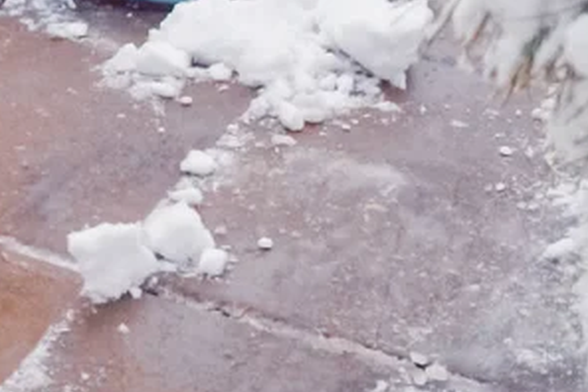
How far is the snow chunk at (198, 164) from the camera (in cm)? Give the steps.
Edges: (179, 165), (218, 165)
Physical span: about 7.1 cm
Span in pixels = 218 - 179 = 39 px
Focal length: about 1060 px
Depth = focal length * physical span / span in pixels = 1060 * 7.1 / 39 = 193.0 cm
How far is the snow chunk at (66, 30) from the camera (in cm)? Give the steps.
Edges: (44, 30), (89, 30)
Physical span: about 10.0 cm
Span in pixels = 89 - 44 = 45 px
Depth = focal length * physical span / span in pixels = 1060 * 10.0 / 45 = 235.6 cm
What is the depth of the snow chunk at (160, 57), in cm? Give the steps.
Edges: (136, 58), (191, 63)
Physical span: about 11.7 cm
Span in pixels = sqrt((191 - 136)^2 + (63 - 58)^2) = 55 px
Depth = focal length * physical span / span in pixels = 1060 * 11.7 / 55 = 225.5 cm
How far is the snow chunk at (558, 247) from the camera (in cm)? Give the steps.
Edges: (542, 258), (574, 241)
Physical span: about 5.7 cm
Span in pixels = sqrt((574 - 542)^2 + (258 - 241)^2) = 36 px
Depth = focal length * physical span / span in pixels = 1060 * 5.7 / 36 = 167.8 cm
